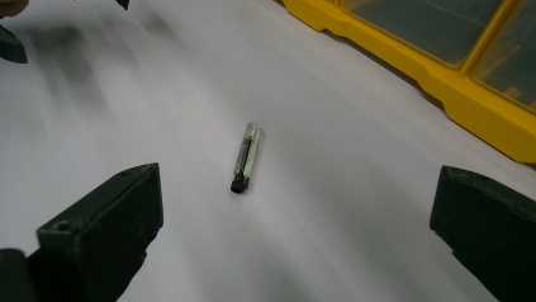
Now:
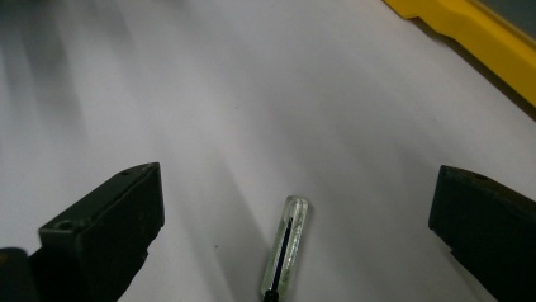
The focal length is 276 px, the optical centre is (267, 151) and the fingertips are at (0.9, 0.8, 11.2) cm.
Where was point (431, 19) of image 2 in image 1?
[331, 27]
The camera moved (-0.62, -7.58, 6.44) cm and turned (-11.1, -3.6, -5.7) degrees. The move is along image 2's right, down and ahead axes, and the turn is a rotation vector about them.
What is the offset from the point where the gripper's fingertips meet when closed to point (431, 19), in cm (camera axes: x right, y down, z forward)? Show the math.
In image 1: (331, 27)
Lens distortion: small
Without the rotation = (331, 27) rotated by (11.1, 3.6, 5.7) degrees = (375, -38)
Shift in y = -38 - 19 = -57 px
Pixels from centre = -38 - 151 = -189 px
Depth = (focal length * move down - pixels from centre * move ahead) / shift = (276 * (-7.58) - (-189) * 6.44) / (-57) = (-2092.08 - (-1217.16)) / (-57) = -874.92 / (-57) = 15.3 cm
Right of the camera = (x - centre x) * depth / focal length = (431 - 267) * 15.3 / 276 = 9.1 cm
Down from the camera = (y - centre y) * depth / focal length = (19 - 151) * 15.3 / 276 = -7.3 cm
From the fingertips = (right, down, depth) - fingertips = (9.1, -7.3, 15.3) - (0.9, 0.8, 11.2) = (8.2, -8.1, 4.1) cm
Is that point where the fingertips would close? no
